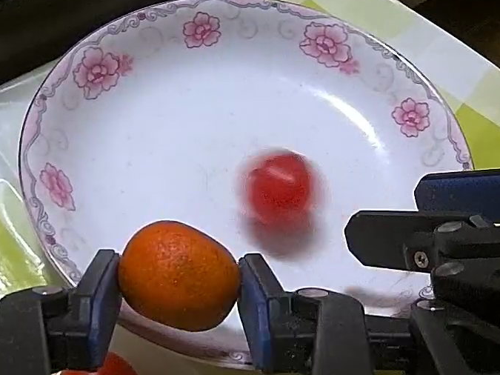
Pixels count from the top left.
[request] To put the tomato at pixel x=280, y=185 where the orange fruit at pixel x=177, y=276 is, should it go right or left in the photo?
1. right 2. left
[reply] 2.
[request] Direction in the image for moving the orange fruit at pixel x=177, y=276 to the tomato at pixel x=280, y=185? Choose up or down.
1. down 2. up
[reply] 2.
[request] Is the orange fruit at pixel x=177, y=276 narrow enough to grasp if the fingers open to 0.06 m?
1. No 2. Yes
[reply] 2.
